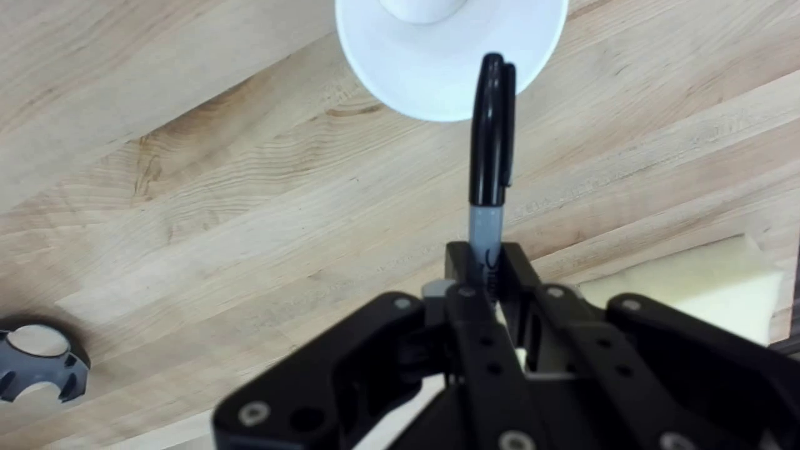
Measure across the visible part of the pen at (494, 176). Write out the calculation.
Actual span ≈ 1.4 cm
Endpoints: (469, 176), (511, 177)
Span in the image = √((511 - 469)² + (177 - 176)²) = 42 px
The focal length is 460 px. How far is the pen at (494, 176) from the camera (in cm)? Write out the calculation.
Depth = focal length · actual span / span in the image = 460 · 1.4 / 42 = 15.3 cm
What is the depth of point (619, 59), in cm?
30.3
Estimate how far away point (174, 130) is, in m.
0.309
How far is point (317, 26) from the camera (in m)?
0.274
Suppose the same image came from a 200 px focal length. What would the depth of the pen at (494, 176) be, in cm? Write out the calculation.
Depth = focal length · actual span / span in the image = 200 · 1.4 / 42 = 6.7 cm
